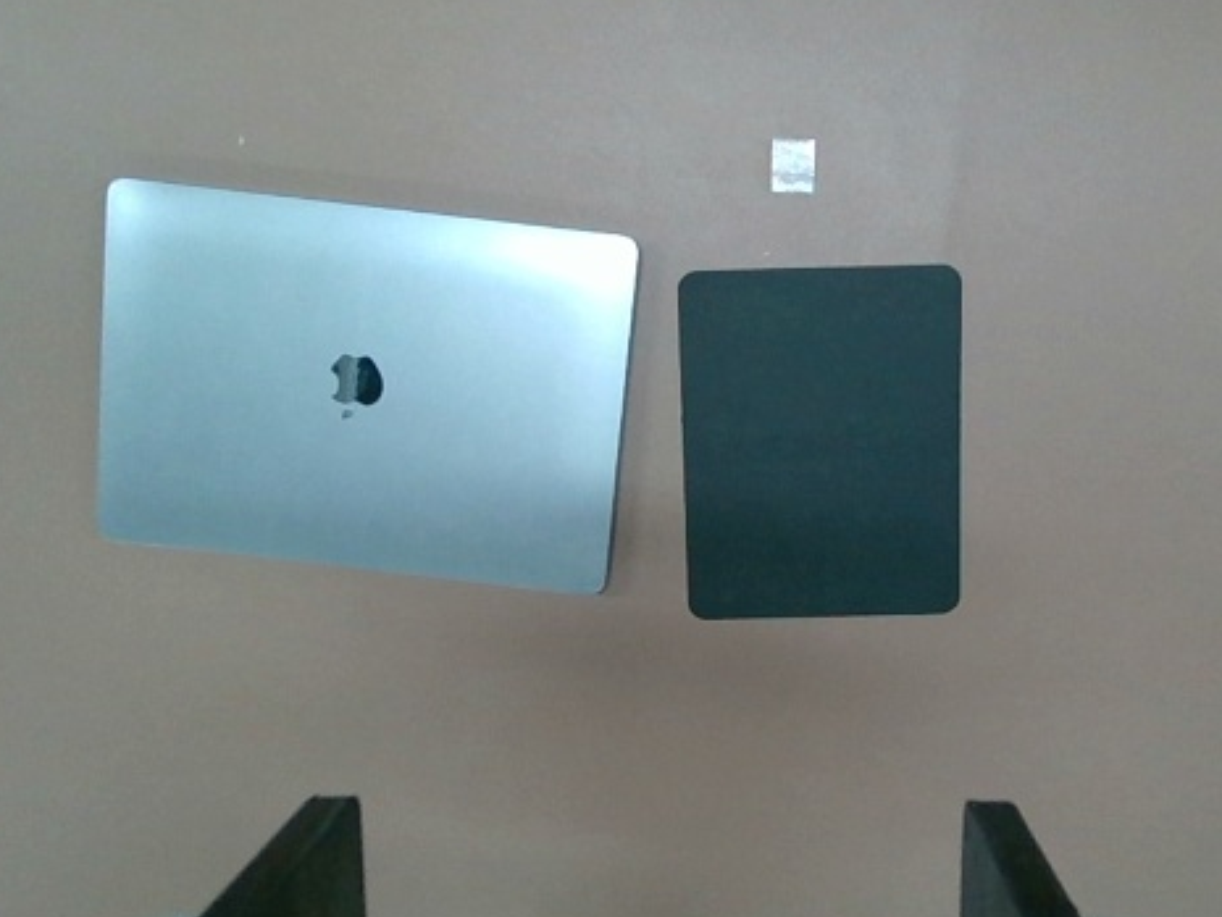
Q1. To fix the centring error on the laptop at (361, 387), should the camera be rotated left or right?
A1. left

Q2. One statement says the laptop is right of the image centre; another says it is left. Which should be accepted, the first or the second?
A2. the second

